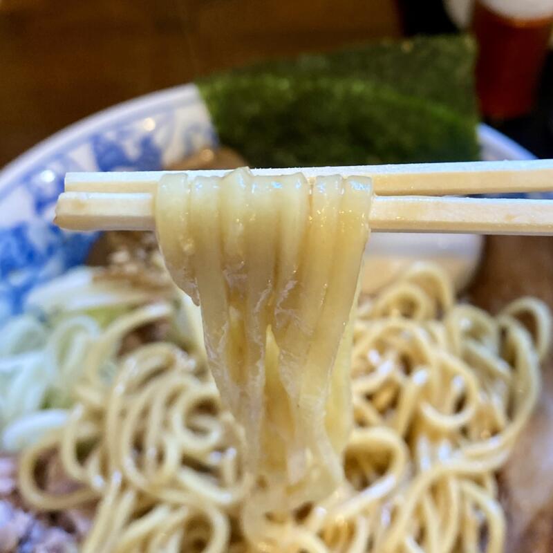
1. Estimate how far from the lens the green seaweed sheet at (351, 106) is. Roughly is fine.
35 cm
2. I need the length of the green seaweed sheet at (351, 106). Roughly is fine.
10 cm
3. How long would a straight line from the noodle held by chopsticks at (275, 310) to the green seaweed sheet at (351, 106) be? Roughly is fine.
16 cm
